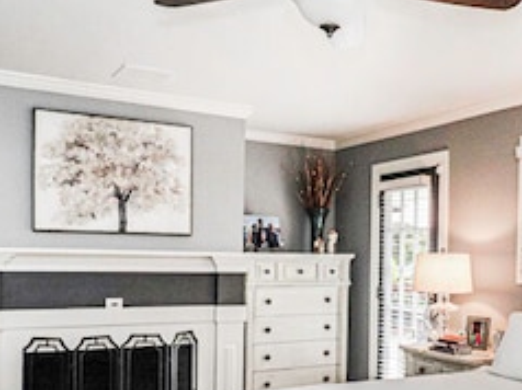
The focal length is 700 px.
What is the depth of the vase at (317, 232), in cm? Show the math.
Opposite edges: (317, 205), (317, 253)
Actual span ~ 40.4 cm
Apparent span = 253 - 205 = 48 px
Depth = focal length * actual span / apparent span = 700 * 40.4 / 48 = 589.2 cm
